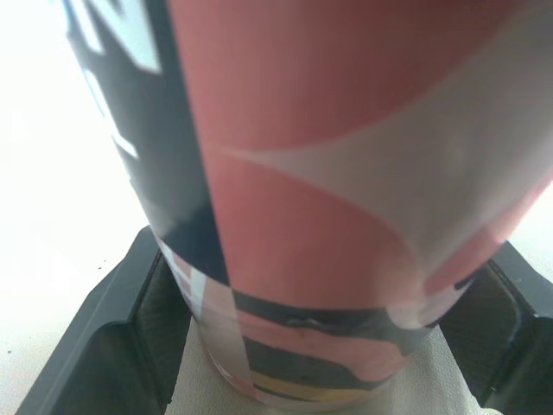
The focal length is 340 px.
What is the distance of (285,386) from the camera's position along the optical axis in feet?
0.213

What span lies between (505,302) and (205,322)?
54 mm

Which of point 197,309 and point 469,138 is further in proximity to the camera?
point 197,309

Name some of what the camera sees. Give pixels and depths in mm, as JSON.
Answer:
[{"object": "tube", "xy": [328, 173], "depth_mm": 40}]

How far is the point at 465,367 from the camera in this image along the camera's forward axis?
6.9cm

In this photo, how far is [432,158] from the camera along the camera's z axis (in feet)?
0.129

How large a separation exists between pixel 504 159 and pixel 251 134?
32 millimetres

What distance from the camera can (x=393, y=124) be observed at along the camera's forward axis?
0.119 feet

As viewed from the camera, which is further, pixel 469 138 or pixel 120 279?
pixel 120 279

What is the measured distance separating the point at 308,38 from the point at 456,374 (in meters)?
0.084

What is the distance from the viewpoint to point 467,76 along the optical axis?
0.112 feet

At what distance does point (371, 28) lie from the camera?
0.031 m

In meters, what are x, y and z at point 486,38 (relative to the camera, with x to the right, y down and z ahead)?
(0.020, -0.016, 0.032)

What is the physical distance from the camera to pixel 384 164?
39 millimetres

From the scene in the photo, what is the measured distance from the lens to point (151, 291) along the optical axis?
0.200 feet

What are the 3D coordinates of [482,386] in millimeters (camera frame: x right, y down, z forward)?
(39, 35, 65)
